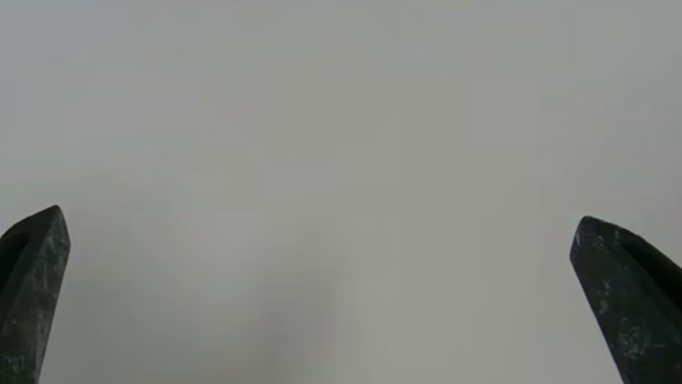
### Which has more distance from the camera: pixel 5,269 or pixel 607,96?
pixel 607,96

### What's the distance from my viewpoint to pixel 681,351? No need to be exact.
4 in

### Looking at this photo, what's the depth of pixel 377,139? No need to be exact.
12 in

### Between pixel 377,139 and pixel 5,269, what's the distance? No need to be exact.
9 in

